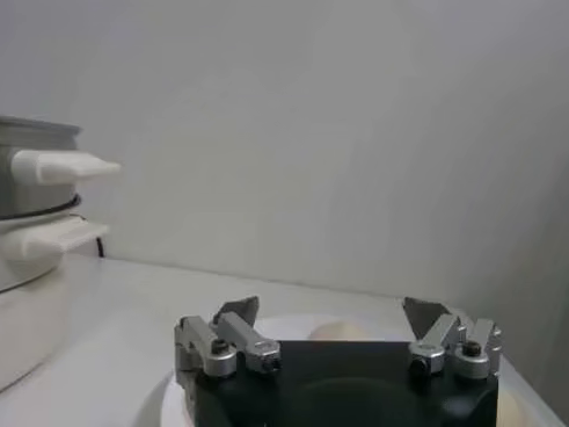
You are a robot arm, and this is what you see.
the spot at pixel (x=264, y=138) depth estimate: 630mm.
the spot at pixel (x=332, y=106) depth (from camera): 605mm.
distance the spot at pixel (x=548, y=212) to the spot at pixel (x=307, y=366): 613mm.
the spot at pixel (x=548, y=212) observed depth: 588mm.
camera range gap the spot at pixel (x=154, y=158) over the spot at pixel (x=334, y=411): 538mm.
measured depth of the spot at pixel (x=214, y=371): 142mm.
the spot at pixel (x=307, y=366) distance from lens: 150mm.
